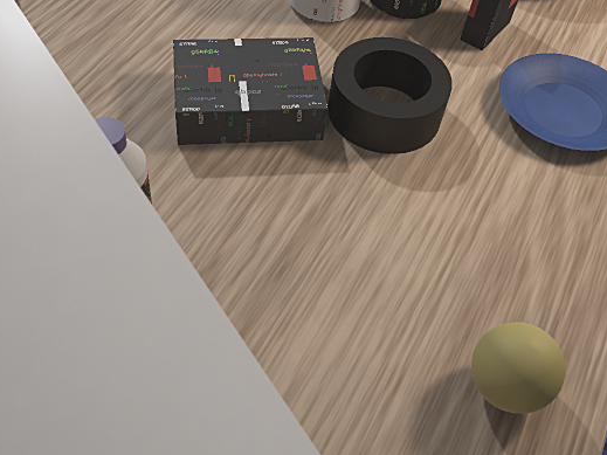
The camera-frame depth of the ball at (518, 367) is 510 mm.
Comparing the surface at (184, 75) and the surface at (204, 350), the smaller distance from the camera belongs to the surface at (204, 350).
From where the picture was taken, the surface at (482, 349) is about 533 mm away.
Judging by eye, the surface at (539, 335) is 525 mm from the camera.
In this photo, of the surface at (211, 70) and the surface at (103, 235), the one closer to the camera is the surface at (103, 235).
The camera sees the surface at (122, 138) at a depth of 538 mm.
